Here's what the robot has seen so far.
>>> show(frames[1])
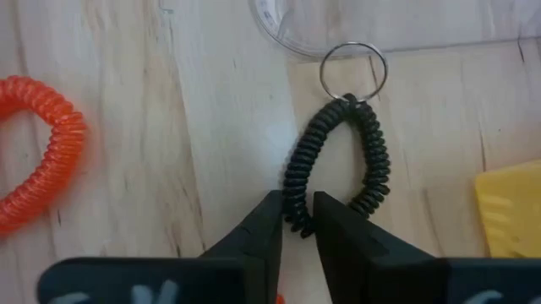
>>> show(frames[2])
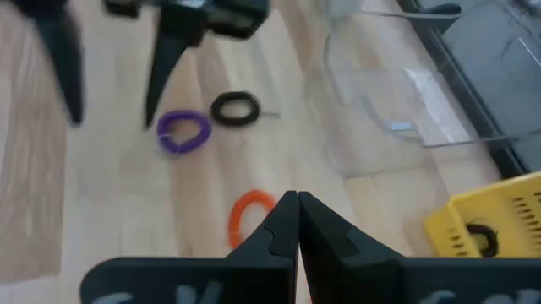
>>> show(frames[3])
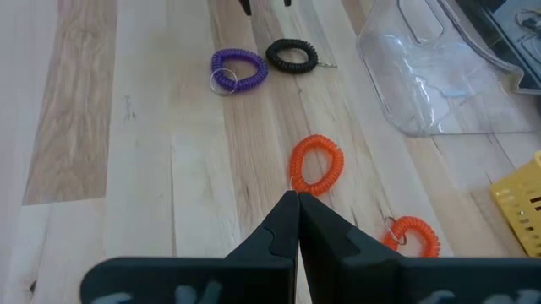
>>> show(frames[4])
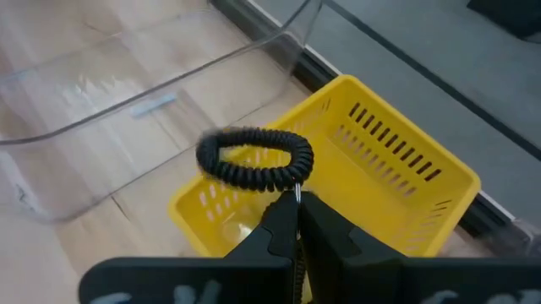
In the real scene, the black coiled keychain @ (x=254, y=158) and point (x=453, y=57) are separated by 77 in, point to point.
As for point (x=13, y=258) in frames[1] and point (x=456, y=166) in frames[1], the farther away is point (x=456, y=166) in frames[1].
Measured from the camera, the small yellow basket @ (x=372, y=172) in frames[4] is 9 in away.
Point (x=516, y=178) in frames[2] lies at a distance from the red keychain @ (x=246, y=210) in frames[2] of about 11 in.
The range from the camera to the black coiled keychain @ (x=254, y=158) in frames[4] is 7 in.
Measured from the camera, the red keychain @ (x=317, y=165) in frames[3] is 9 in away.
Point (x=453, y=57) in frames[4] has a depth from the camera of 66 in.
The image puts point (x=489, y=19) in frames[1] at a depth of 5 in.
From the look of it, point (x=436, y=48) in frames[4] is 67 in from the camera.
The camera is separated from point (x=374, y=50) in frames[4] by 63 in.
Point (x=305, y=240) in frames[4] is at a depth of 3 in.
